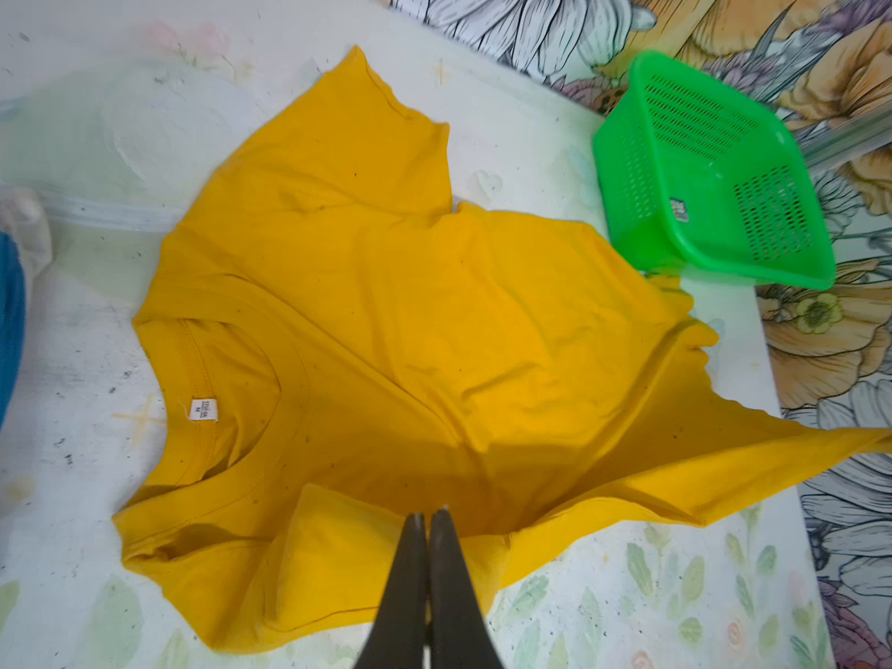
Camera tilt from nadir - 30°
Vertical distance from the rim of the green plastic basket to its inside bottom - 9.2 centimeters
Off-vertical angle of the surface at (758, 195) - 7°
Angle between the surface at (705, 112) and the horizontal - 78°
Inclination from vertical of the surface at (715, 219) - 88°
